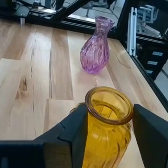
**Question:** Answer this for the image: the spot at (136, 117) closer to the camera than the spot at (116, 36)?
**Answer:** yes

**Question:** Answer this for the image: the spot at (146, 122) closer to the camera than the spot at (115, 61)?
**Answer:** yes

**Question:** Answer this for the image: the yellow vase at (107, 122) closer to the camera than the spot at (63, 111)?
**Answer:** yes

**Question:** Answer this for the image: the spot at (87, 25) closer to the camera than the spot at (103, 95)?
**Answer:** no

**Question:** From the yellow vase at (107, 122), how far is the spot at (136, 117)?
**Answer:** about 18 mm

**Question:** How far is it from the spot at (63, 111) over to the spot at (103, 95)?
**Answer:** about 133 mm

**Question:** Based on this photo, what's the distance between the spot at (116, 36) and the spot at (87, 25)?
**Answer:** about 110 mm

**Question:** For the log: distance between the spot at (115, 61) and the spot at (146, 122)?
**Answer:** about 339 mm

